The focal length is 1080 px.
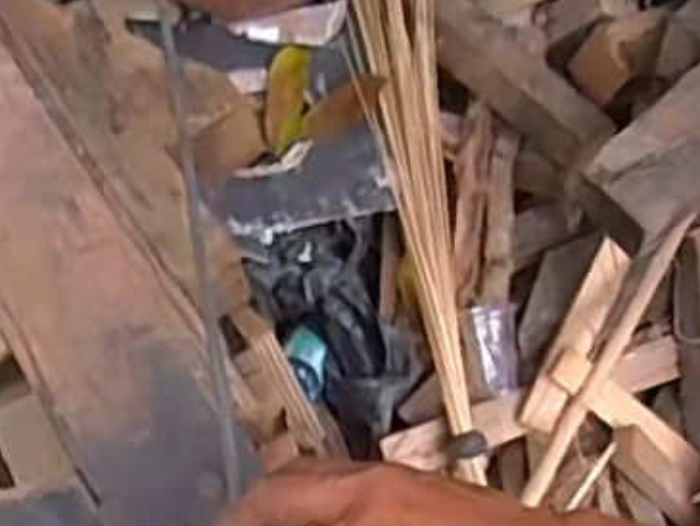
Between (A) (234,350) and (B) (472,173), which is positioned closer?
(A) (234,350)

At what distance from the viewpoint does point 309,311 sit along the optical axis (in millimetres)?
1164

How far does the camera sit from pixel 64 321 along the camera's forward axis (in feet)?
2.40

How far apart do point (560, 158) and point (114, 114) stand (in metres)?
0.52

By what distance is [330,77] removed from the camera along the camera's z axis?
120.9 centimetres

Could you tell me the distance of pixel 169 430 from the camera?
680 mm

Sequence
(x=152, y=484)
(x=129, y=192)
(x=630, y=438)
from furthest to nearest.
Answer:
(x=630, y=438), (x=129, y=192), (x=152, y=484)

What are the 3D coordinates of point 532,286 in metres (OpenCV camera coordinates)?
(0.208, 0.027, 1.224)

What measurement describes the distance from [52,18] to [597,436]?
69.9 centimetres

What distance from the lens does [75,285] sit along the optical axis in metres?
0.74

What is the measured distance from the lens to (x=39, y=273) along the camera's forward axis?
0.75m

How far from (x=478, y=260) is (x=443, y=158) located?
11.8 cm

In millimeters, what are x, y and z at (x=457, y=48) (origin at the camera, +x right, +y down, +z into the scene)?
(119, -235, 1187)

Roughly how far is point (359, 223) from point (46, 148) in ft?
1.46

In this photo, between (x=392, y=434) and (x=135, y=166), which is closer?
(x=135, y=166)

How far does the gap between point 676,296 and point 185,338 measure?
653 millimetres

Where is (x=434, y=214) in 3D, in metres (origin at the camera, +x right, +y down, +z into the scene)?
(0.092, -0.053, 1.169)

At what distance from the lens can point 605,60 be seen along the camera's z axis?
115.4cm

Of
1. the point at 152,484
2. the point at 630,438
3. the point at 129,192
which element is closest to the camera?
the point at 152,484

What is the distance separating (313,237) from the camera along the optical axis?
3.856 feet

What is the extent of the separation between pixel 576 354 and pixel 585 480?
13.7 centimetres

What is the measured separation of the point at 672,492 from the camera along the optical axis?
1162 millimetres
